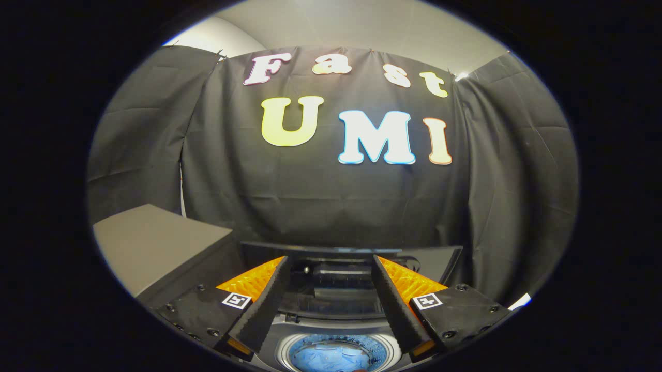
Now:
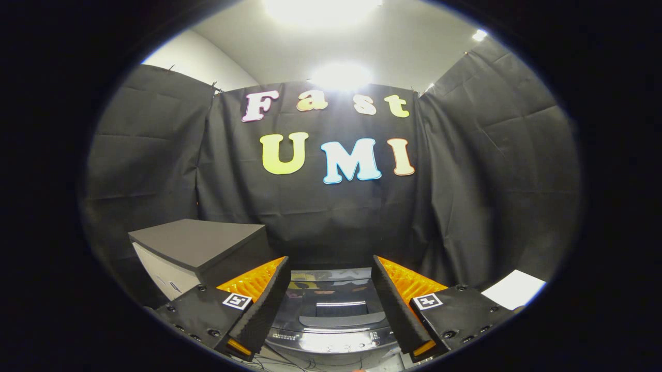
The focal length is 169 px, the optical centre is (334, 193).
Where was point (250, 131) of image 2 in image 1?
[251, 94]
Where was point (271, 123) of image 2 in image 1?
[278, 85]
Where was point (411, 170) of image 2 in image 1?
[449, 160]
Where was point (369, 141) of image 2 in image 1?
[402, 116]
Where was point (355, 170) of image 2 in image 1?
[381, 149]
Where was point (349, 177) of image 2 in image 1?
[374, 158]
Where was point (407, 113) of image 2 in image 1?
[446, 94]
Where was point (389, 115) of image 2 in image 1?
[425, 92]
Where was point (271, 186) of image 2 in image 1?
[269, 160]
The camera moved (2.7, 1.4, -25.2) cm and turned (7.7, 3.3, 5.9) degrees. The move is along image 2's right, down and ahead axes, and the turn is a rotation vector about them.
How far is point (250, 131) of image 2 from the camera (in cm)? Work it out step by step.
Match in image 1: (251, 94)
Lens distortion: too large to triangulate
Depth ~ 102.0 cm
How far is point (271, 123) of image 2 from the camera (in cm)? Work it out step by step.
Match in image 1: (278, 85)
Lens distortion: too large to triangulate
Depth ~ 105.9 cm
